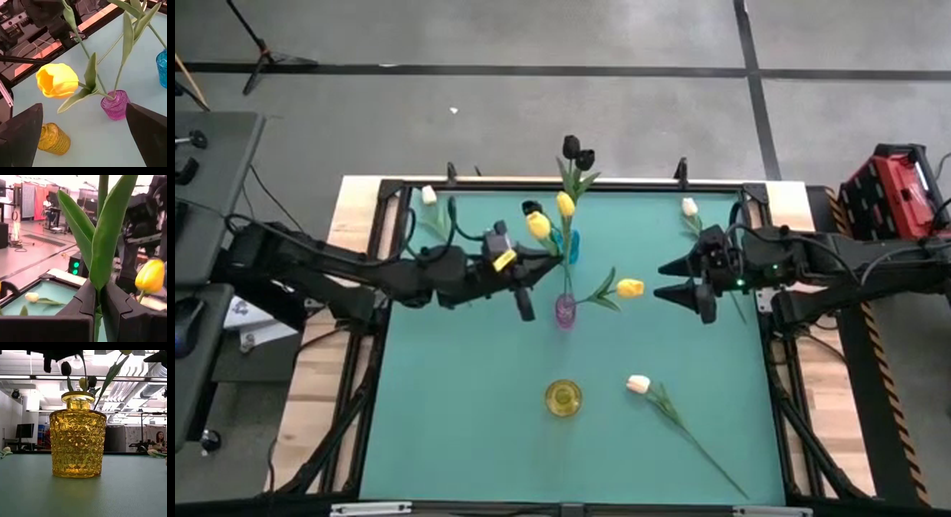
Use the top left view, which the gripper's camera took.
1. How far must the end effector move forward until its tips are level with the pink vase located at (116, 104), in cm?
21.6 cm forward.
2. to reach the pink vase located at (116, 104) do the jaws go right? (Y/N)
Y.
